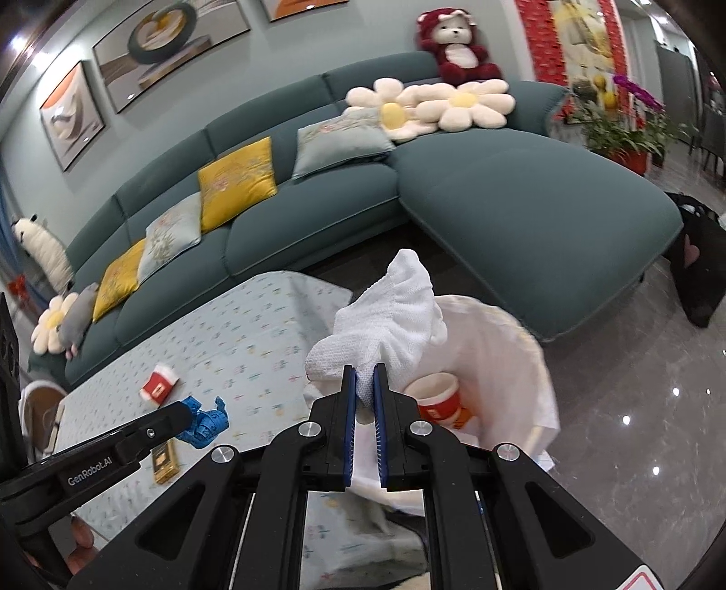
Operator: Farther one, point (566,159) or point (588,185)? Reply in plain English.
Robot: Point (566,159), by depth.
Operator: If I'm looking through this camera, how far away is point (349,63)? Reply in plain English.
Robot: About 119.8 cm from the camera.
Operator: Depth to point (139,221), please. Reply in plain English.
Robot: Looks like 120.4 cm.
